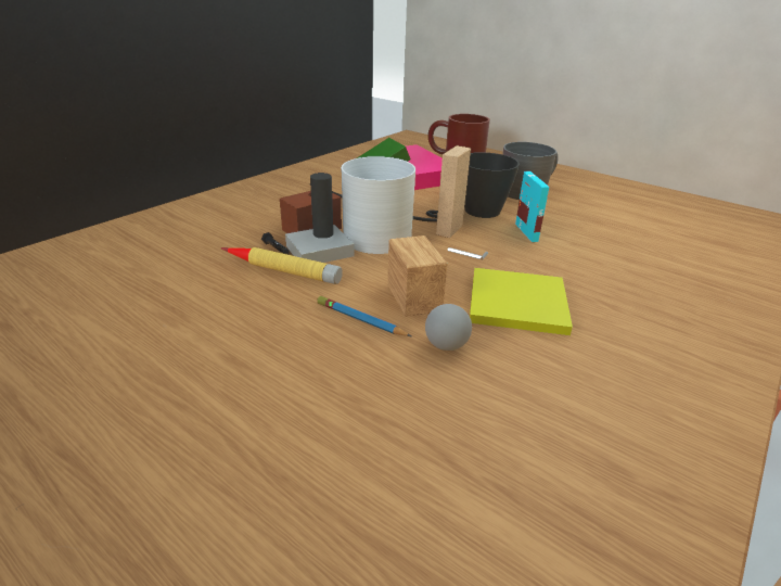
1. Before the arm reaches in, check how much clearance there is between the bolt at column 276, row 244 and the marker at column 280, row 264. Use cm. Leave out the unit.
1.6
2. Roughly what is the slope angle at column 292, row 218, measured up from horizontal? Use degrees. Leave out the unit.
90
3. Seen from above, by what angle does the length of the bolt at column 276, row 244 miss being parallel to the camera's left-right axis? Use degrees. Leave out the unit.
50
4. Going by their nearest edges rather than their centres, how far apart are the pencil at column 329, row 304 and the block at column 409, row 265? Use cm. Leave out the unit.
2.4
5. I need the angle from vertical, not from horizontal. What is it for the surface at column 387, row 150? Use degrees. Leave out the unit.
65
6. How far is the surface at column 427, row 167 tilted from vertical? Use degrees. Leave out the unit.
88
